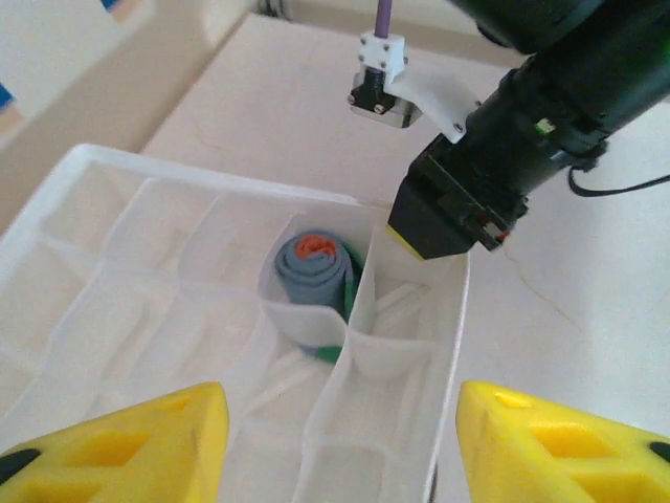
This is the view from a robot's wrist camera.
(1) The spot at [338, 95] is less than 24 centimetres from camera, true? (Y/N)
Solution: N
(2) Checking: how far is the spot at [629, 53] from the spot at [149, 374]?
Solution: about 34.6 centimetres
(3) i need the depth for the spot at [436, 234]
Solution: about 25.4 centimetres
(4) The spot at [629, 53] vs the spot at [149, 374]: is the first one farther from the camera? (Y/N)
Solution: N
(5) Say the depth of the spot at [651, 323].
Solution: about 36.0 centimetres
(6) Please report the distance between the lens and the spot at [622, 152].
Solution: about 45.1 centimetres
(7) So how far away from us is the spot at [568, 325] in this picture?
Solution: about 36.0 centimetres
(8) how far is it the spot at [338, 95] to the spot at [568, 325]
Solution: about 35.6 centimetres
